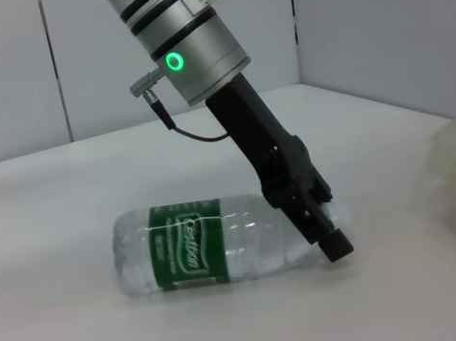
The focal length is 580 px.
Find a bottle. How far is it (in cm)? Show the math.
Location: (228, 240)
Edges: (213, 200), (224, 281)
Apparent size = sqrt((224 - 213)^2 + (281 - 200)^2) = 82 px
Physical size: about 5.7 cm
Depth = focal length * physical size / apparent size = 580 * 5.7 / 82 = 40.3 cm
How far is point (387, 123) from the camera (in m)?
0.73
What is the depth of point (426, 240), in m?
0.45
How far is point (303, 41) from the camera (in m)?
0.96
